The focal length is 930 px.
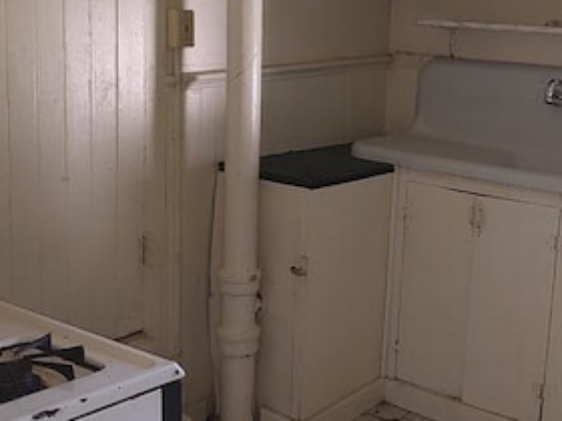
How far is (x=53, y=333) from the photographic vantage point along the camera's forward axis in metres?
1.69

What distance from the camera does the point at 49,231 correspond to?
2.58 m

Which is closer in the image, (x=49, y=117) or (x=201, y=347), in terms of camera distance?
(x=49, y=117)

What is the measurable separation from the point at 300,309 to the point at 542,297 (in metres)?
0.75

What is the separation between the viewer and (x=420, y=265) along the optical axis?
304cm

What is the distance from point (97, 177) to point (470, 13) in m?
1.54

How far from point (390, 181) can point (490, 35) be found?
73 cm

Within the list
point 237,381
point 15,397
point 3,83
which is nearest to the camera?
point 15,397

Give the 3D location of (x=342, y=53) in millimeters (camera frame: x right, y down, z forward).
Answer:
(226, -578, 3381)

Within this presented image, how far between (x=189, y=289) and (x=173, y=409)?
1464 millimetres

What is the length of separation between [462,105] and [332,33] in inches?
21.5

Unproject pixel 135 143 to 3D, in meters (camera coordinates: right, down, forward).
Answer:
(-0.41, -0.20, 2.73)

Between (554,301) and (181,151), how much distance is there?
122 cm

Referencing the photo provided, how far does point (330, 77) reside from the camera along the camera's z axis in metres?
3.35

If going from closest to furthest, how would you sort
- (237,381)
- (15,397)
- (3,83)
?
(15,397), (3,83), (237,381)

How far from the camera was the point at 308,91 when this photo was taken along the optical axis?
10.8 ft

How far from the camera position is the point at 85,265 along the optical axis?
8.81 ft

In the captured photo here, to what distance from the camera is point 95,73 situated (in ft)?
8.50

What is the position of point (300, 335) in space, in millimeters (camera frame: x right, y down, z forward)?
(63, 386, 2897)

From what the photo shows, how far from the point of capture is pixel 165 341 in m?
2.93

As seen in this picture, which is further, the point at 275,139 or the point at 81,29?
the point at 275,139

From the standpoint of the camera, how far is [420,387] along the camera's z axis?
3.13 metres

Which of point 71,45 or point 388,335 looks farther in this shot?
point 388,335
